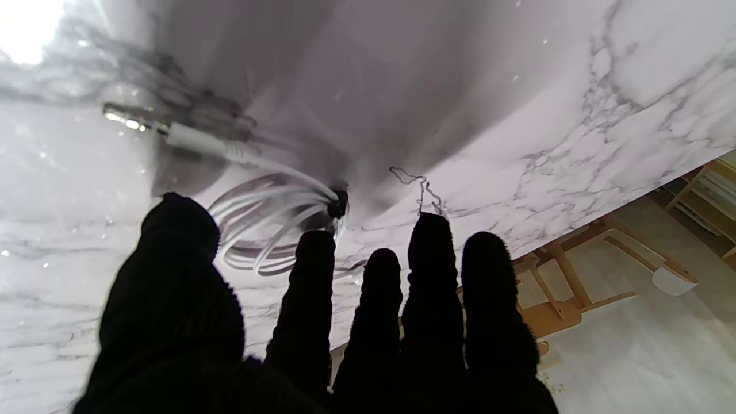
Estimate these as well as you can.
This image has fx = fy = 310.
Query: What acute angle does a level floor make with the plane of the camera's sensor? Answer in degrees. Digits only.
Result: 61
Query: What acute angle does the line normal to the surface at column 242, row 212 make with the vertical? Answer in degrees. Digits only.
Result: 7
